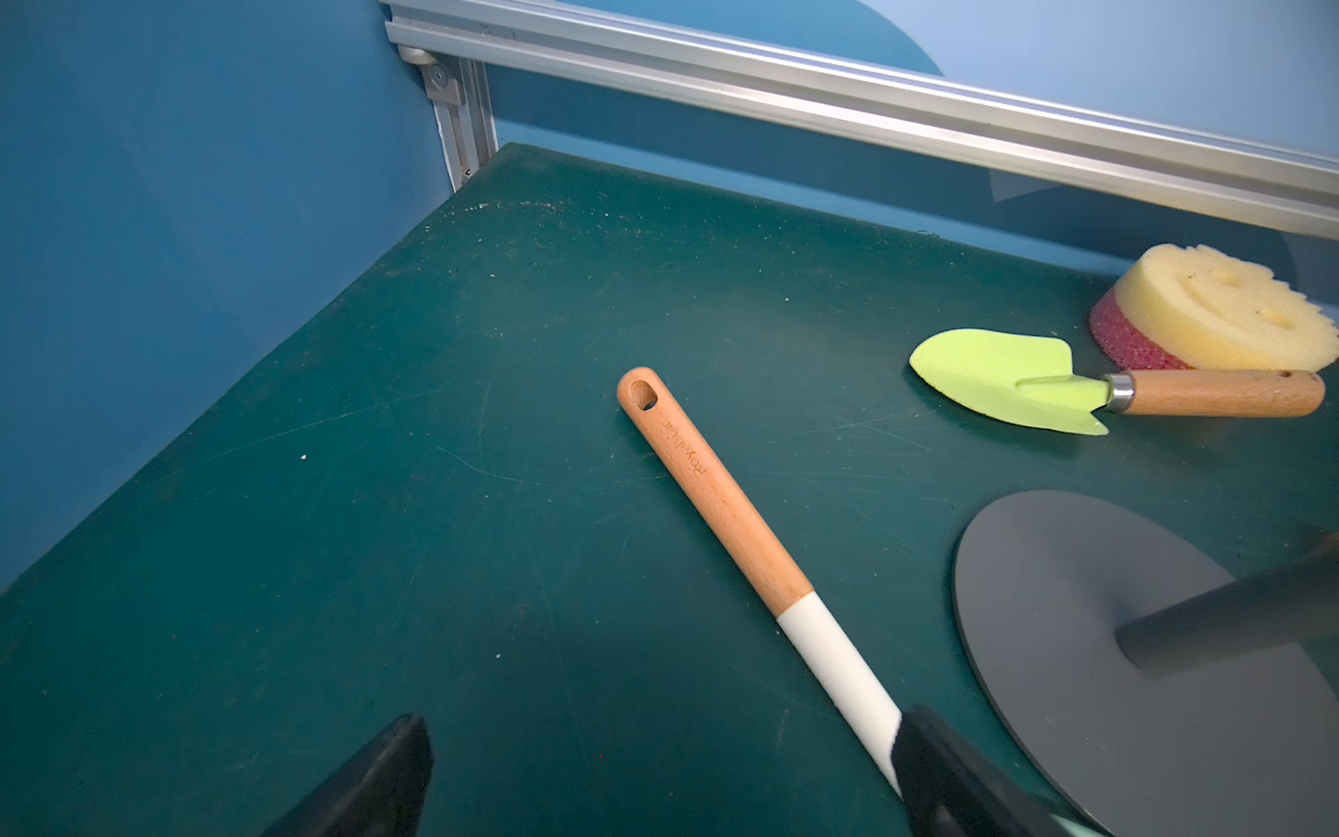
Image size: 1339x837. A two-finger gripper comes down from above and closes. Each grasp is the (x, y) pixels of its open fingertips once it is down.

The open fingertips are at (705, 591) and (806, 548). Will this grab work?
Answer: Yes

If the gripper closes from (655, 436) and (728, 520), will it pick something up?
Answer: No

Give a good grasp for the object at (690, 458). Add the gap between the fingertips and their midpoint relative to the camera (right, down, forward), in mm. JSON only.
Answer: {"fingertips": [[695, 560], [769, 513]], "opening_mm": 38, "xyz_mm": [29, 32, 189]}

